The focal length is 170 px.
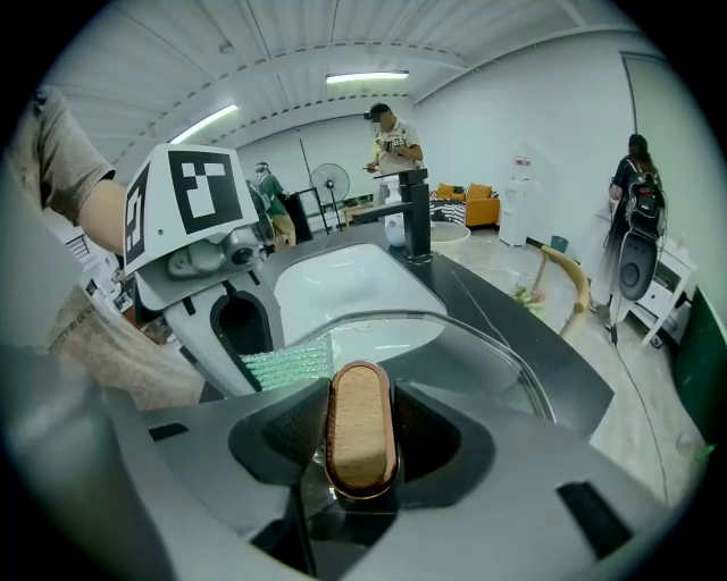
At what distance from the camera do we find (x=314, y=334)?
0.221 metres

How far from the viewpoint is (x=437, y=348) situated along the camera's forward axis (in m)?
0.180

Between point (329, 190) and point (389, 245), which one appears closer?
point (389, 245)

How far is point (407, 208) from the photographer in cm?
29.2

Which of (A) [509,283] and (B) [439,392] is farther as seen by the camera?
(A) [509,283]

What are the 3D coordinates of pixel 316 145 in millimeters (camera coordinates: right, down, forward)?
(-1012, -3241, 2919)

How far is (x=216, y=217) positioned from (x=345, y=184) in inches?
133.15

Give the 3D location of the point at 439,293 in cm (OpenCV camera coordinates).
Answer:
(11.9, -0.4, 25.8)

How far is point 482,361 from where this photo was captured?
153mm

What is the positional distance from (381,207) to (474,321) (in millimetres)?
254

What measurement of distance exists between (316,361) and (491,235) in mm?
3019

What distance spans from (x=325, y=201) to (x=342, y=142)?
1.578 metres

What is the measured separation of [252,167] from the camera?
2.835 m

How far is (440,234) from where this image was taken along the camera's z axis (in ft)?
4.660

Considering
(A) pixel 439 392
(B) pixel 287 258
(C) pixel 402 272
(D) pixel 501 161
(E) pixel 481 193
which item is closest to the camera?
(A) pixel 439 392

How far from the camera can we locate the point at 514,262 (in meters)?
1.567

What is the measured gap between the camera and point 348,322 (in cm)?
23.1
